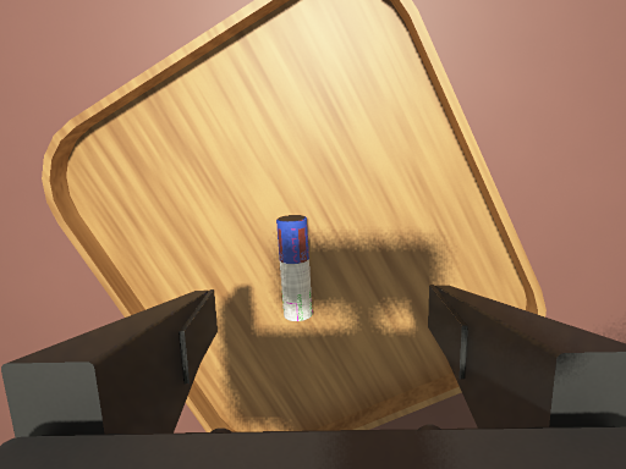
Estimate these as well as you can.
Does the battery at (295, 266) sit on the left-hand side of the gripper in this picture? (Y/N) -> Y
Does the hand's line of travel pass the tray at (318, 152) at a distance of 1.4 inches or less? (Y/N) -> N
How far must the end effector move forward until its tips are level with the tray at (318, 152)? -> I'd say 5.7 centimetres.
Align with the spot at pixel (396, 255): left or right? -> Right!
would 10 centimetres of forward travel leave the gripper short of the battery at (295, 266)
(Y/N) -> N
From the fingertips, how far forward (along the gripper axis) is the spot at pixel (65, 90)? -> Something like 6.4 centimetres.
